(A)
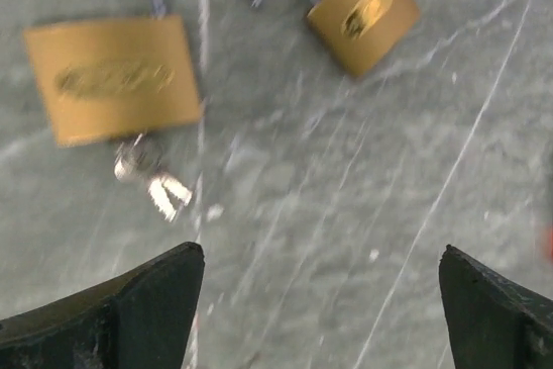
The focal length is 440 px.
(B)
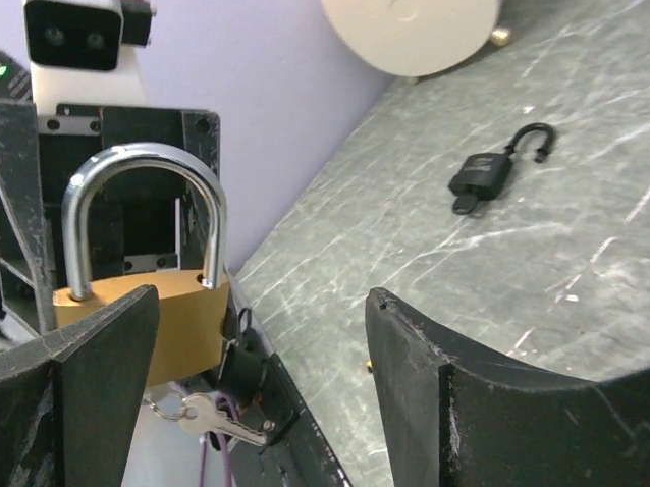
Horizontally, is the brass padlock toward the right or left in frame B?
left
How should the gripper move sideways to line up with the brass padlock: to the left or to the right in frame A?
right
